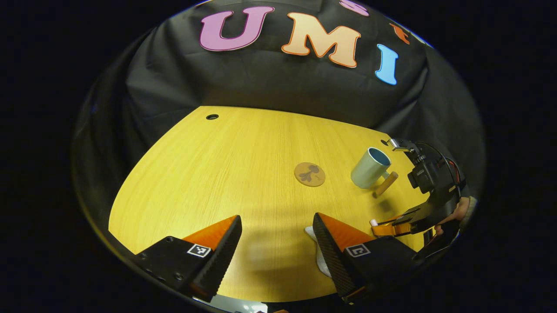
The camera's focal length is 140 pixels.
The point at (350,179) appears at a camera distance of 14.3 inches.
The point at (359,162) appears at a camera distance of 13.2 inches.
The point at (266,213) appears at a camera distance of 10.4 inches.
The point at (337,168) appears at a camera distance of 15.4 inches.
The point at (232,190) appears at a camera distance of 11.4 inches.
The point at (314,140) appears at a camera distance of 19.1 inches.
